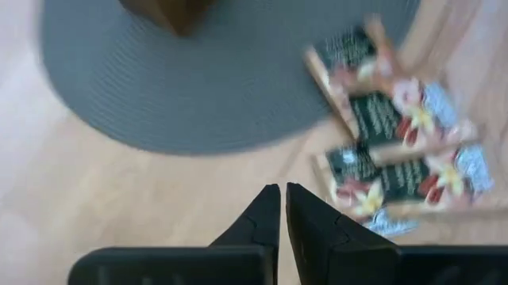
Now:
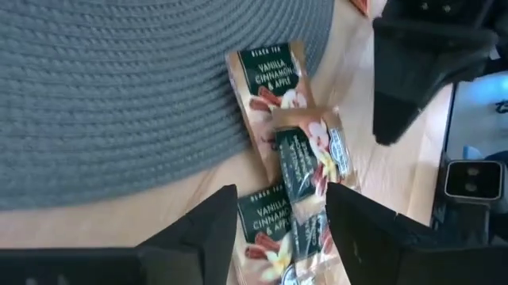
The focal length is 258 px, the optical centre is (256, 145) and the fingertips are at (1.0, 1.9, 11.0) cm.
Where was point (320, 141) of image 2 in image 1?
[409, 98]
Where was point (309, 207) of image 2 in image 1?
[397, 158]
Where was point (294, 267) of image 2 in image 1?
[386, 210]
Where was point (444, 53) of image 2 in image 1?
out of view
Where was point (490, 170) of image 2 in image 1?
out of view
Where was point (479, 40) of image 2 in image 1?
out of view
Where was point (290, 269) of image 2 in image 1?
[382, 211]
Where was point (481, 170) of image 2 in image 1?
out of view
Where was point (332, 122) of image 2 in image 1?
[432, 79]
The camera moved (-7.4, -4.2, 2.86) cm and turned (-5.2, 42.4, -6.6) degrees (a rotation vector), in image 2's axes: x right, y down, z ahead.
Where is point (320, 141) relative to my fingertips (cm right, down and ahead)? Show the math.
In image 1: (409, 98)
Lens distortion: small
Corrected for the turn = (409, 98) rotated by (5.2, -42.4, 6.6) degrees = (209, 86)
Parallax in x = 209 - 320 = -111 px
Pixels from centre = 209 - 256 = -47 px
Depth = (focal length * move right - pixels from centre * move ahead) / parallax = (258 * (-7.4) - (-47) * 2.86) / (-111) = (-1909.2 - (-134.42)) / (-111) = -1774.78 / (-111) = 16.0 cm
Right of the camera = (x - centre x) * depth / focal length = (320 - 256) * 16.0 / 258 = 4.0 cm
Down from the camera = (y - centre y) * depth / focal length = (141 - 145) * 16.0 / 258 = -0.2 cm
From the fingertips = (right, down, depth) - fingertips = (4.0, -0.2, 16.0) - (1.0, 1.9, 11.0) = (3.0, -2.1, 5.0) cm
Would closing now pinch that exact spot? no
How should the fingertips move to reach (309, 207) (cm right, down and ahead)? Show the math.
In image 1: (397, 158)
Lens distortion: small
Corrected for the turn = (397, 158) rotated by (5.2, -42.4, 6.6) degrees = (192, 137)
Parallax in x = 192 - 309 = -117 px
Pixels from centre = 192 - 256 = -64 px
Depth = (focal length * move right - pixels from centre * move ahead) / parallax = (258 * (-7.4) - (-64) * 2.86) / (-117) = (-1909.2 - (-183.04)) / (-117) = -1726.16 / (-117) = 14.8 cm
Right of the camera = (x - centre x) * depth / focal length = (309 - 256) * 14.8 / 258 = 3.0 cm
Down from the camera = (y - centre y) * depth / focal length = (207 - 145) * 14.8 / 258 = 3.6 cm
From the fingertips = (right, down, depth) - fingertips = (3.0, 3.6, 14.8) - (1.0, 1.9, 11.0) = (2.0, 1.7, 3.8) cm
Would closing now pinch that exact spot? no
